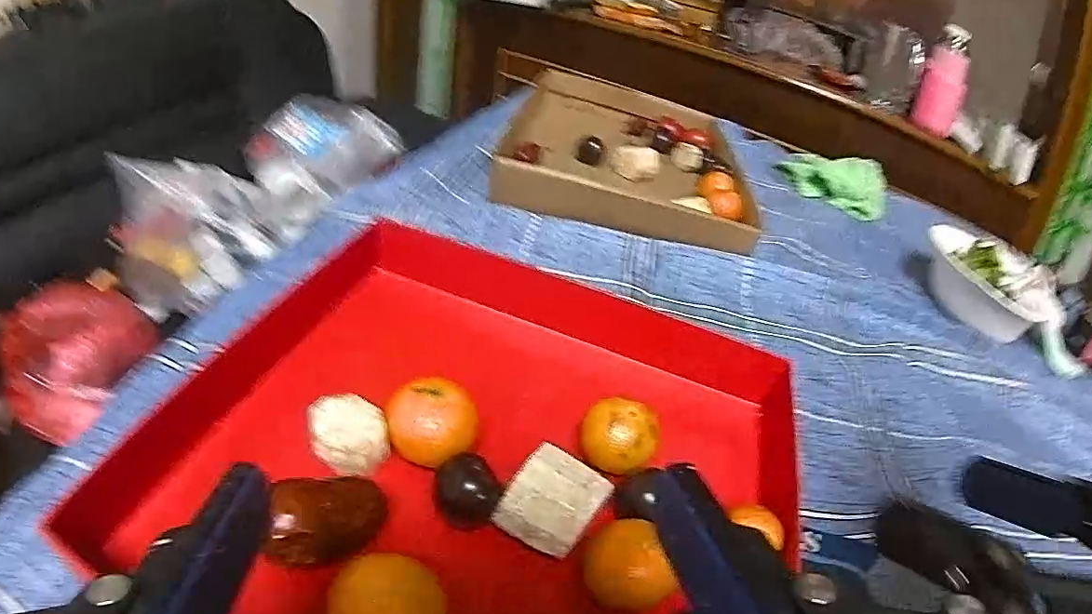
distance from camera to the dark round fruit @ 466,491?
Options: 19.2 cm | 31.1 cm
19.2 cm
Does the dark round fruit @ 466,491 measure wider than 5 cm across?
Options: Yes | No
No
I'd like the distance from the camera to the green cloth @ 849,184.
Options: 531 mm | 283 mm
531 mm
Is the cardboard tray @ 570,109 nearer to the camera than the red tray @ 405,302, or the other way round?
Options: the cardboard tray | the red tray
the red tray
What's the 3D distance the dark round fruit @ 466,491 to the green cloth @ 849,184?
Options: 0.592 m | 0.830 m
0.592 m
